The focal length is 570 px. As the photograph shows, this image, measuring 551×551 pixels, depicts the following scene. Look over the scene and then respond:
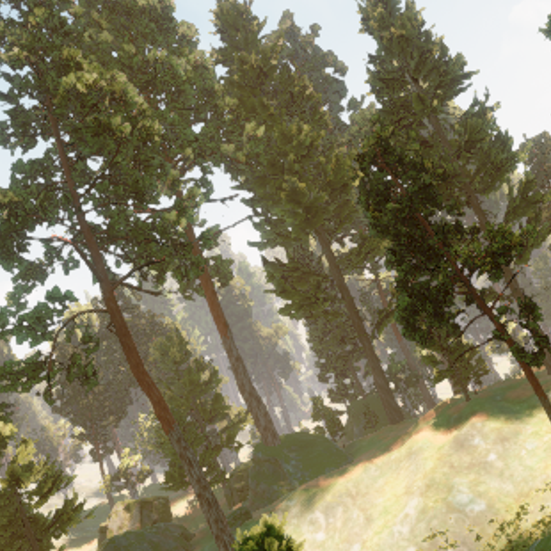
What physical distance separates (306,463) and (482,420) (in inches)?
665

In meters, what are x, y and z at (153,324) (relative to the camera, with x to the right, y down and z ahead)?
(-16.77, 6.52, 80.89)

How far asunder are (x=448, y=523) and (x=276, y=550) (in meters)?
21.9

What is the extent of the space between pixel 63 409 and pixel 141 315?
15.4 metres

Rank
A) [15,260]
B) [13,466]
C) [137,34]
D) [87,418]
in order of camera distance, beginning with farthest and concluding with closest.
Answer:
[87,418] → [137,34] → [13,466] → [15,260]

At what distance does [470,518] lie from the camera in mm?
35835

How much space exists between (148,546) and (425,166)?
1419 inches

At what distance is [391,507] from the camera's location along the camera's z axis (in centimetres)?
4032

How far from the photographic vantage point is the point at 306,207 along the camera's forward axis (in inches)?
2193

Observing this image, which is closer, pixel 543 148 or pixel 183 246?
pixel 183 246

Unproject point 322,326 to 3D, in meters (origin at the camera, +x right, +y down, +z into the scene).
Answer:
(5.95, 6.01, 70.32)

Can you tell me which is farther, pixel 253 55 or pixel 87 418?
pixel 87 418

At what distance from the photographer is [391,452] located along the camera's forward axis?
4637 centimetres

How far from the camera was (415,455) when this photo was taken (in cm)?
4373

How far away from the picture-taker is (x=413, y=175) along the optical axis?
31.9m

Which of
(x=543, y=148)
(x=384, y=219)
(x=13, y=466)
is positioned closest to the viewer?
(x=384, y=219)

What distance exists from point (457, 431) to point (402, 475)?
5418 millimetres

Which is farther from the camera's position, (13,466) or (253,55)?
(253,55)

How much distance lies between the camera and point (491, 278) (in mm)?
29716

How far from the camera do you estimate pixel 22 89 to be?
41.5m

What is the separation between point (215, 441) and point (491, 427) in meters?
43.3

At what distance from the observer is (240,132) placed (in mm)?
58618

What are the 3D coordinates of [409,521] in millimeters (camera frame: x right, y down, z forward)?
(8895, 16016, 37896)
